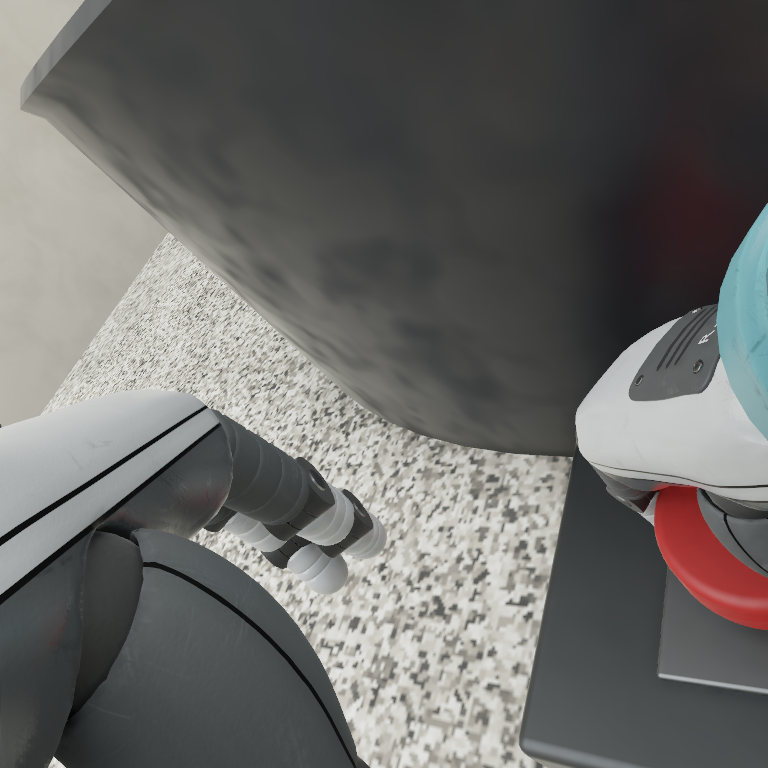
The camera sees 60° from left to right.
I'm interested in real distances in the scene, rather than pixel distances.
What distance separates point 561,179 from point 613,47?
45 millimetres

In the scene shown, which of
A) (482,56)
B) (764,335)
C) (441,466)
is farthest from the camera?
(441,466)

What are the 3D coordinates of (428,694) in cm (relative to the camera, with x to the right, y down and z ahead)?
(2.2, 15.4, 33.3)

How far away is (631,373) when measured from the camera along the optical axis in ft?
0.61

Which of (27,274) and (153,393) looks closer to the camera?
(153,393)

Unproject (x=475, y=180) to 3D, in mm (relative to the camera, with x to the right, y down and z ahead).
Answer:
(32, -71, 233)

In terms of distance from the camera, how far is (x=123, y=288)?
66.95 inches

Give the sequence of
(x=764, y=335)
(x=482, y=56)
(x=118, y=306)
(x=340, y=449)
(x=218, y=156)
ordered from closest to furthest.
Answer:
1. (x=764, y=335)
2. (x=482, y=56)
3. (x=218, y=156)
4. (x=340, y=449)
5. (x=118, y=306)

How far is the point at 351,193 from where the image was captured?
259mm

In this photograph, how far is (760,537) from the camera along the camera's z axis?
0.16 m

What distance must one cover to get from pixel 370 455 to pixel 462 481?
3.62 inches

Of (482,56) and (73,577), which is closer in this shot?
(73,577)

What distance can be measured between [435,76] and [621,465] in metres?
0.13

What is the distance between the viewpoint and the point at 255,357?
2.290ft

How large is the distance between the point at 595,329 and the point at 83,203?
5.451 ft

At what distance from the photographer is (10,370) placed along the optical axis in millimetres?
1477

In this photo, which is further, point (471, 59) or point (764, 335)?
point (471, 59)

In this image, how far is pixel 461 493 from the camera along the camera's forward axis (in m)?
0.40

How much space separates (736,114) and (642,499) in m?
0.13

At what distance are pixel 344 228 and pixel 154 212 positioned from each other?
0.559 ft

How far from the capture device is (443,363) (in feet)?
1.11

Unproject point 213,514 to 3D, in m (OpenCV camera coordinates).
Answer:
(-0.030, 0.023, 0.117)

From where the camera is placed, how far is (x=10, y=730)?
0.198ft
